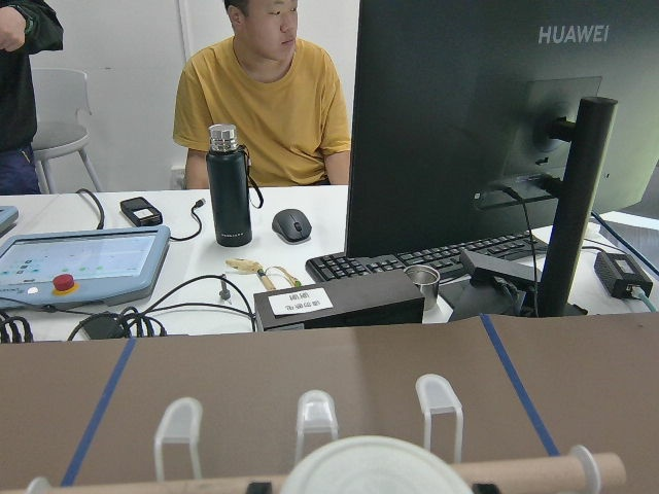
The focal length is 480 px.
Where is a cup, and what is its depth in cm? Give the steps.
Location: (424, 277)
Endpoints: (417, 264), (436, 300)
Size in the image = √((436 − 417)² + (300 − 264)²) = 41 px
True size ≈ 6.3 cm
Depth = focal length × true size ÷ size in the image = 480 × 6.3 ÷ 41 = 73.8 cm
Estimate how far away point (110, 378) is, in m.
0.477
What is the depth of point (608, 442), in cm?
41.0
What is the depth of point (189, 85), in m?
1.414
